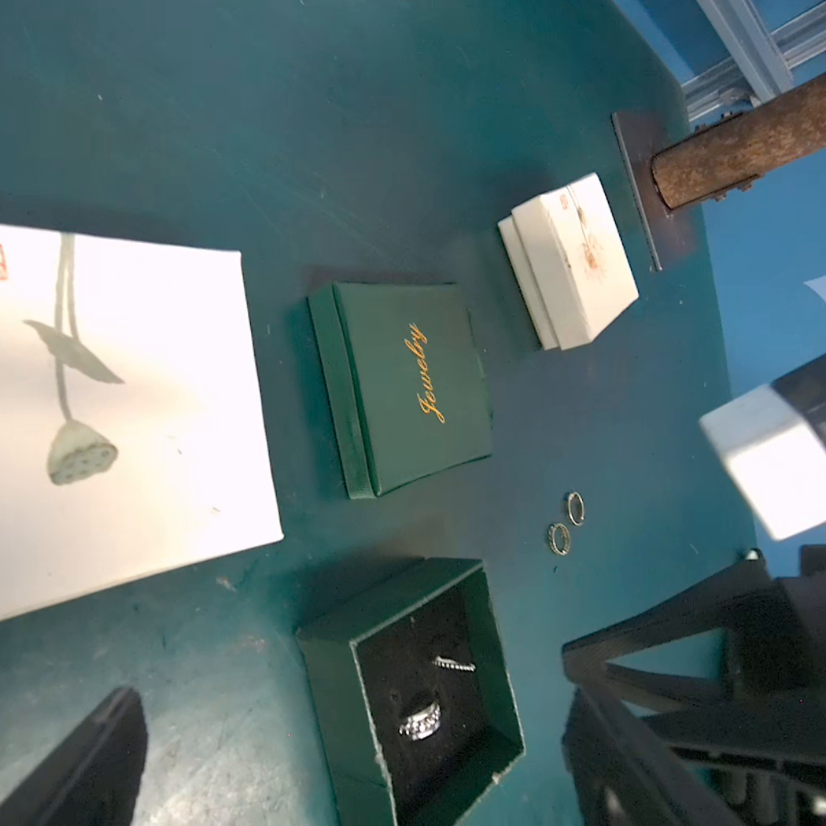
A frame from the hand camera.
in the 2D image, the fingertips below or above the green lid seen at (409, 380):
Below.
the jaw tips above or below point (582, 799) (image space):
Above.
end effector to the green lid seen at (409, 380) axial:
14.1 centimeters.
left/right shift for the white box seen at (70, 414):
Left: 7.1 centimeters.
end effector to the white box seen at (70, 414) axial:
5.0 centimeters.
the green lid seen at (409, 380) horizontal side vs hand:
Right.
